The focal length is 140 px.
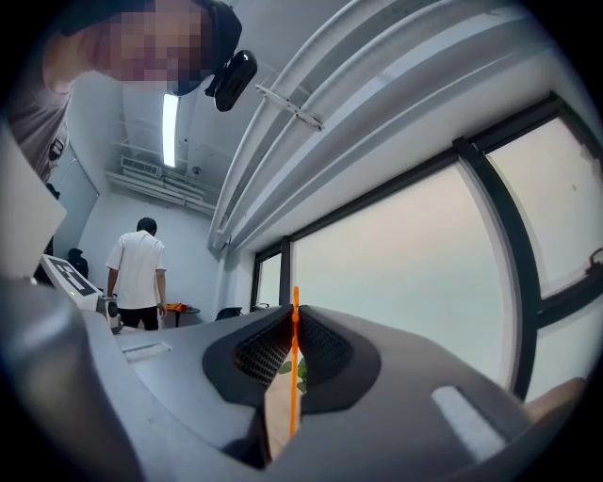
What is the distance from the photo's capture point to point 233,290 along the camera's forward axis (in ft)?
6.493

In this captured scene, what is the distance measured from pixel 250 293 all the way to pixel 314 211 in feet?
5.164

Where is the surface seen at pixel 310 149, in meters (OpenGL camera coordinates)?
(0.056, 0.585, -0.837)

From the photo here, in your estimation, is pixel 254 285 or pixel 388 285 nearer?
pixel 388 285

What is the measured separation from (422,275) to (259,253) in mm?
1985

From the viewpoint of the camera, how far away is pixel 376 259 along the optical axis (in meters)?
0.786

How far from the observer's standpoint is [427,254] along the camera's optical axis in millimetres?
565

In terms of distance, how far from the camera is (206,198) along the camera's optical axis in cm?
253.5

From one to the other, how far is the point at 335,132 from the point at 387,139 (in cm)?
32.5

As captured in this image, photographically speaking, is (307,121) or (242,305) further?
(242,305)

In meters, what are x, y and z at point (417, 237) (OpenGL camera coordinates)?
(0.601, 0.007, -0.621)

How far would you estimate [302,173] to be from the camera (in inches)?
40.75

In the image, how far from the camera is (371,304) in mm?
733

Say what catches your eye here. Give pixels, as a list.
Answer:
- thin orange stick [294, 377]
- white shirt [138, 273]

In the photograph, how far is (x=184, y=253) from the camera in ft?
7.337

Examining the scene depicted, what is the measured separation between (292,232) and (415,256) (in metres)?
1.119

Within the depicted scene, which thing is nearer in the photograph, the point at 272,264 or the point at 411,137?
the point at 411,137

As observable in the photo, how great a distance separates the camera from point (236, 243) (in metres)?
2.337
